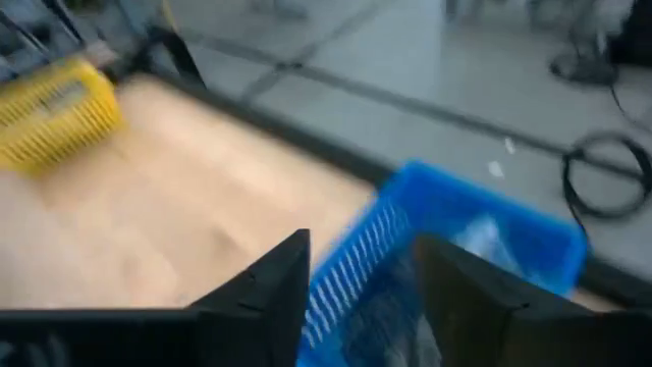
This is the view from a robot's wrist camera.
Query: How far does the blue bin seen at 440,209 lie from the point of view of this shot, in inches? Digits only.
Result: 9.0
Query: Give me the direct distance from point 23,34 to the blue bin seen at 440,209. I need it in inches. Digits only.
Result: 79.6
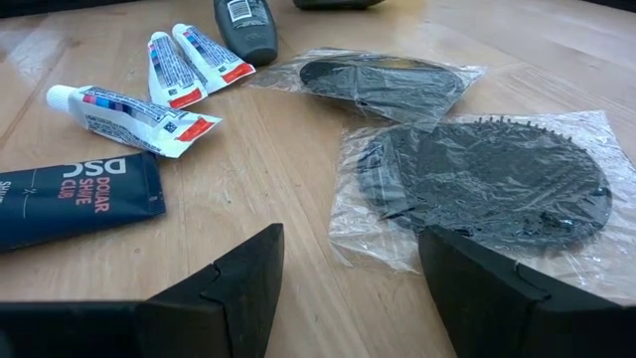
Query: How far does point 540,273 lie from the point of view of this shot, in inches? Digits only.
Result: 2.7
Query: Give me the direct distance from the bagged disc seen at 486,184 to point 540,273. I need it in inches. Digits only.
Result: 2.7
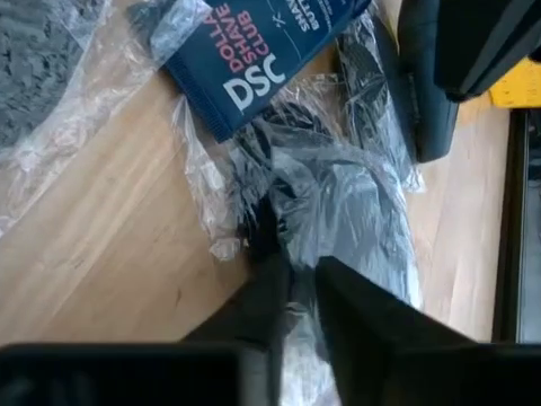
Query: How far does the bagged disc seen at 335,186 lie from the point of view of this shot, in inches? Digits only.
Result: 5.3
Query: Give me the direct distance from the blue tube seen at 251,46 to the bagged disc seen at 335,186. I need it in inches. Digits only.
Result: 2.2
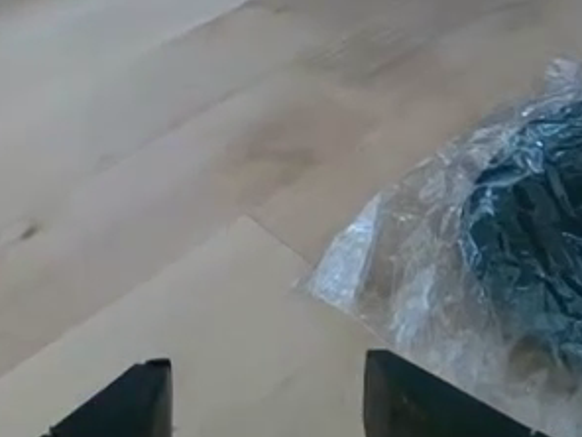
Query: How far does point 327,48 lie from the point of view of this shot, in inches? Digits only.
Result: 9.4
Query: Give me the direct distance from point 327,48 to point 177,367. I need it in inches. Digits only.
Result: 5.5
